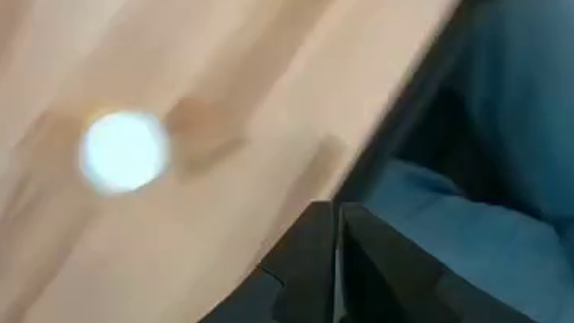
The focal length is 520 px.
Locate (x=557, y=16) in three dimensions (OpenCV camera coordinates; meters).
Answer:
(0.301, -0.161, 0.559)

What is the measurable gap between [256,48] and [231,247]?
10.0 cm

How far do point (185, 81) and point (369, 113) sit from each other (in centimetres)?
10.4

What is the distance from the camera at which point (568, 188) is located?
1.945ft

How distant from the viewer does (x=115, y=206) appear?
235 mm

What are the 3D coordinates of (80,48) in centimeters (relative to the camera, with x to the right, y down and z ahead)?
(-8.7, -4.8, 21.5)

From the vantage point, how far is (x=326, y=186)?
0.28 m

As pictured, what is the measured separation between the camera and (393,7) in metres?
0.28

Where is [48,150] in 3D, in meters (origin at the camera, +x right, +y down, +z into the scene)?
(-0.101, -0.005, 0.218)

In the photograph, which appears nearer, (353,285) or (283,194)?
(353,285)

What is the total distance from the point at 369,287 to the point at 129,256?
0.610ft

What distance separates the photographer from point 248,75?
0.817ft

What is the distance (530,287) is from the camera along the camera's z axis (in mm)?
514

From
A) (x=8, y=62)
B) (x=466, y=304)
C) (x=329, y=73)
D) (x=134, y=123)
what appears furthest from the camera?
(x=329, y=73)

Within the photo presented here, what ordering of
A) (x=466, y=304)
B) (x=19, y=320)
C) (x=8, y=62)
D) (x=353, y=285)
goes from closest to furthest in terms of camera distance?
(x=466, y=304), (x=353, y=285), (x=8, y=62), (x=19, y=320)

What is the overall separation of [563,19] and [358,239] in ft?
1.93

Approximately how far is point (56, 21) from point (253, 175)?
0.11 m

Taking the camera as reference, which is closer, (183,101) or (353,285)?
(353,285)

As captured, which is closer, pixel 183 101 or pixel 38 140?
pixel 38 140

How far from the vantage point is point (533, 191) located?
2.023 ft

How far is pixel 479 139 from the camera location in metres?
0.64

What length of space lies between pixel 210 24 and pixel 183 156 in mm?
63

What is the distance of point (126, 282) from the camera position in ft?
0.80
